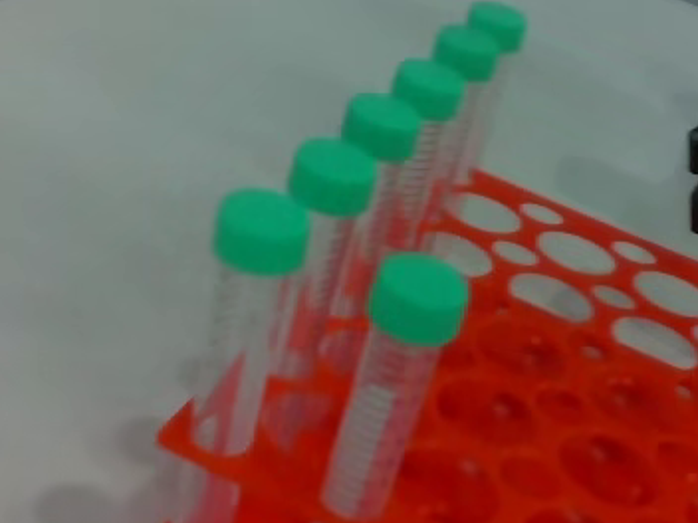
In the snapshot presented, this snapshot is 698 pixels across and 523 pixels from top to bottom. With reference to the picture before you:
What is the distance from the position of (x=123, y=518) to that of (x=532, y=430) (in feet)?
0.373

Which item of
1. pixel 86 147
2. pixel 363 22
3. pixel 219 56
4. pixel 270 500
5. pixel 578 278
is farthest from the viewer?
pixel 363 22

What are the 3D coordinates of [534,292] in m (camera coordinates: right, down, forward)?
(0.064, 0.011, 0.413)

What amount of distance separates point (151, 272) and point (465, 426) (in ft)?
0.499

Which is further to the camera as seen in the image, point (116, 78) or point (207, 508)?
point (116, 78)

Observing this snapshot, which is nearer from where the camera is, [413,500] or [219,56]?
[413,500]

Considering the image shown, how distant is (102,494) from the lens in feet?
1.112

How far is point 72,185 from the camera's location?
0.466m

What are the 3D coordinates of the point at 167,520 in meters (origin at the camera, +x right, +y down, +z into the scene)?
(-0.050, 0.071, 0.335)

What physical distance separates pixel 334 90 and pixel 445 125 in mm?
253

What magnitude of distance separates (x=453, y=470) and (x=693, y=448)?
2.91 inches

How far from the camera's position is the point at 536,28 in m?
0.755

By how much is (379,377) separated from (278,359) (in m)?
0.059

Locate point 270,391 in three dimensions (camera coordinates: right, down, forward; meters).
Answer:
(-0.020, 0.033, 0.311)

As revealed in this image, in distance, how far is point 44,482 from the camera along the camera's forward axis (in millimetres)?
337

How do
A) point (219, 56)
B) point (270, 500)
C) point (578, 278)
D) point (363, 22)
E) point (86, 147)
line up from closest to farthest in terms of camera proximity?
point (270, 500), point (578, 278), point (86, 147), point (219, 56), point (363, 22)

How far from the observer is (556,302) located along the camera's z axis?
413 mm

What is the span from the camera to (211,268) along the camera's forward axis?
0.442 meters

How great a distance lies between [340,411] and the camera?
0.336m

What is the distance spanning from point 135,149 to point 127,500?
20.0cm

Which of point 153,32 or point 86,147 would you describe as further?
point 153,32

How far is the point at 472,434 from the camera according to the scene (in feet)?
1.055

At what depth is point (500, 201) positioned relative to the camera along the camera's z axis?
1.421 feet
